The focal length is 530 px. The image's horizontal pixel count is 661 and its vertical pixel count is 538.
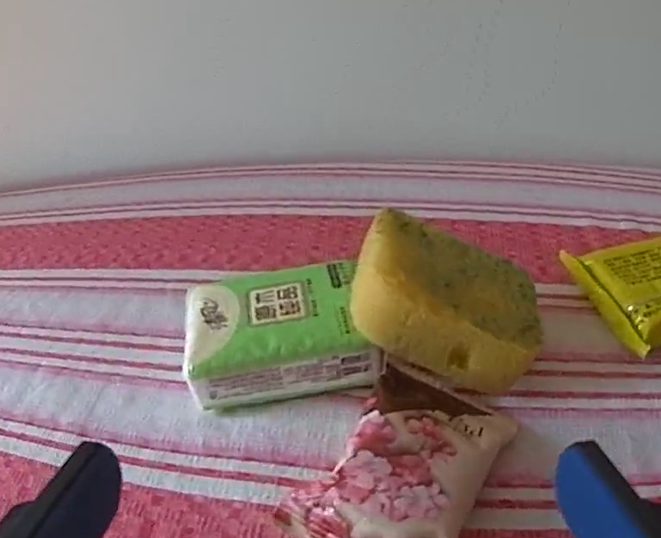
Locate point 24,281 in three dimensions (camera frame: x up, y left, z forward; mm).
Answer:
(-6, 177, 271)

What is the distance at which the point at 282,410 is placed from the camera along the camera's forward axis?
185mm

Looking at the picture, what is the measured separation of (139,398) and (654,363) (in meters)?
0.206

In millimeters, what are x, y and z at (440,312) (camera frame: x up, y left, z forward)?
(-13, -34, 161)

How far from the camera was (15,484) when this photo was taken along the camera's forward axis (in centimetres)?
16.1

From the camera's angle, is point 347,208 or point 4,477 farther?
point 347,208

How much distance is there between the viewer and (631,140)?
322 millimetres

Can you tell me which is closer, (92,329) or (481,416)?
(481,416)

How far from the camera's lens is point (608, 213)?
275mm

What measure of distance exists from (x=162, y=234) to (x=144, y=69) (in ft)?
0.425

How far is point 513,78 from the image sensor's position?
1.025 ft

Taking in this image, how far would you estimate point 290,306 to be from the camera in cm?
19.1

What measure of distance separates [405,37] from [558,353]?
0.703 ft

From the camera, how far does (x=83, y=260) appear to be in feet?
0.923

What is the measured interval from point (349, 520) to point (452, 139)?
275 millimetres

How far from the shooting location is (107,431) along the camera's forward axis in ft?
0.595

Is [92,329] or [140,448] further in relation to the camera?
[92,329]

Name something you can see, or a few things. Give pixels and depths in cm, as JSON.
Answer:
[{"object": "yellow packet", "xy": [660, 287], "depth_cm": 19.1}, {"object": "yellow sponge", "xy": [444, 302], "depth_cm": 16.5}, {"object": "pink flowered snack packet", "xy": [404, 499], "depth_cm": 12.9}, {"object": "green tissue pack", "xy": [273, 330], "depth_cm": 18.2}]
